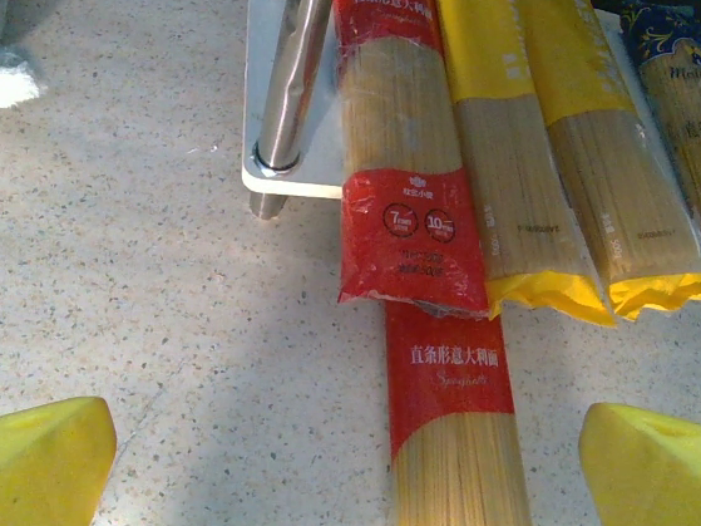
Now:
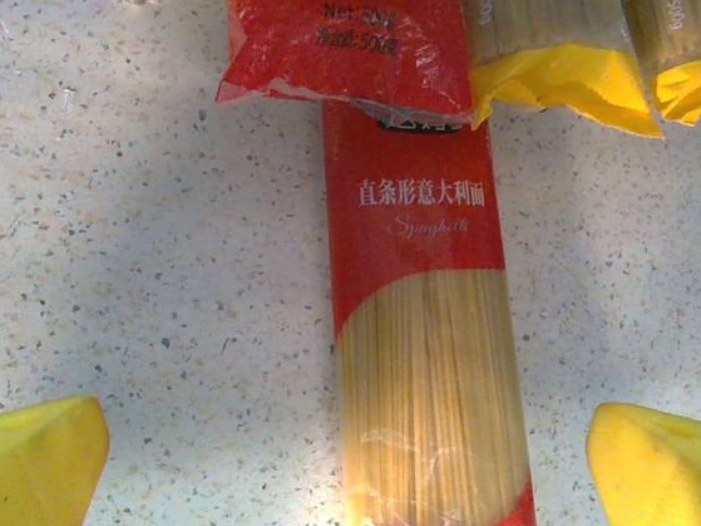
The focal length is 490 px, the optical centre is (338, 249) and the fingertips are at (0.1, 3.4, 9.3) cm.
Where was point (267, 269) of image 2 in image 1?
[344, 405]
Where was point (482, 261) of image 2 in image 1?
[497, 406]
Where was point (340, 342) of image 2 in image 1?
[396, 462]
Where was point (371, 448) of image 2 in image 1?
out of view
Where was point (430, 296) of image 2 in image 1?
[461, 430]
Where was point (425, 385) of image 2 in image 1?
[459, 498]
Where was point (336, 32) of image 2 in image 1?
[408, 265]
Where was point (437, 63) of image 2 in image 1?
[466, 281]
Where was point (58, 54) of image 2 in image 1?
[215, 251]
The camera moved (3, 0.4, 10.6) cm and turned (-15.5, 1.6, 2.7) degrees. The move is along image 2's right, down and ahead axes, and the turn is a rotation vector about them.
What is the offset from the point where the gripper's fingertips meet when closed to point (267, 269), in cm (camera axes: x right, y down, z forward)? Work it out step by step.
Match in image 1: (344, 405)
Lens distortion: small
Corrected for the turn = (344, 405) rotated by (15.5, -1.6, -2.7) degrees = (334, 267)
Parallax in x = 334 - 267 = 67 px
Pixels from centre = 334 - 338 = -4 px
Depth = (focal length × move right - pixels from centre × move ahead) / parallax = (490 × 3 - (-4) × 10.6) / 67 = (1470 - (-42.4)) / 67 = 1512.4 / 67 = 22.6 cm
Right of the camera = (x - centre x) × depth / focal length = (267 - 338) × 22.6 / 490 = -3.3 cm
Down from the camera = (y - centre y) × depth / focal length = (269 - 249) × 22.6 / 490 = 0.9 cm
Offset = (right, down, depth) - fingertips = (-3.3, 0.9, 22.6) - (0.1, 3.4, 9.3) = (-3.4, -2.5, 13.3) cm
Between the fingers? no
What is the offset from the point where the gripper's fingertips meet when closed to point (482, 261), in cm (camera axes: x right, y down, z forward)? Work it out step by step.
Match in image 1: (497, 406)
Lens distortion: small
Corrected for the turn = (497, 406) rotated by (15.5, -1.6, -2.7) degrees = (479, 261)
Parallax in x = 479 - 482 = -3 px, too small to triangulate
Estimated depth ≈ 22.3 cm
Right of the camera = (x - centre x) × depth / focal length = (482 - 338) × 22.3 / 490 = 6.6 cm
Down from the camera = (y - centre y) × depth / focal length = (261 - 249) × 22.3 / 490 = 0.5 cm
Offset = (right, down, depth) - fingertips = (6.6, 0.5, 22.3) - (0.1, 3.4, 9.3) = (6.5, -2.9, 13.0) cm
Between the fingers? no
